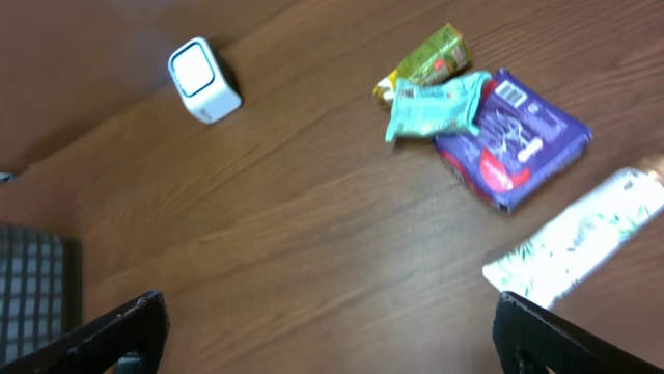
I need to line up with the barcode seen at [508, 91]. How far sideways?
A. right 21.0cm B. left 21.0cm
A. right 21.0cm
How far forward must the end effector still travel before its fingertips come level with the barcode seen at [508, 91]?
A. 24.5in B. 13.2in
B. 13.2in
